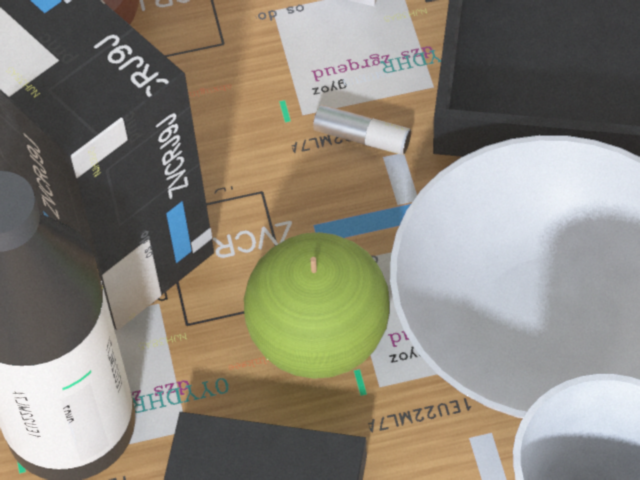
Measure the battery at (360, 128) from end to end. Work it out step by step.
True span ≈ 5.2 cm
Edges: (314, 116), (409, 142)
Apparent span = √((409 − 314)² + (142 − 116)²) = 98 px
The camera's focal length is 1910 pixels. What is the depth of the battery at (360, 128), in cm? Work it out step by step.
Distance = focal length × true span / apparent span = 1910 × 5.2 / 98 = 101.3 cm
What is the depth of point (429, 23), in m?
1.047
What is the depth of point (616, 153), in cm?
94.3
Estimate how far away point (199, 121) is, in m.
1.018
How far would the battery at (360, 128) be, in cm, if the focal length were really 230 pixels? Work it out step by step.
Distance = focal length × true span / apparent span = 230 × 5.2 / 98 = 12.2 cm
